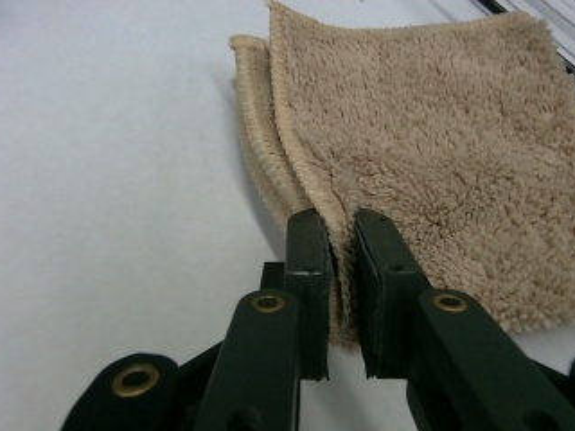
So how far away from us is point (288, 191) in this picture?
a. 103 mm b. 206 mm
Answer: a. 103 mm
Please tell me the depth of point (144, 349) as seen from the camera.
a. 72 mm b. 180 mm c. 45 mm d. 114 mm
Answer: d. 114 mm
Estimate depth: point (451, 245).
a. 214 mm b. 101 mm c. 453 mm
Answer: b. 101 mm
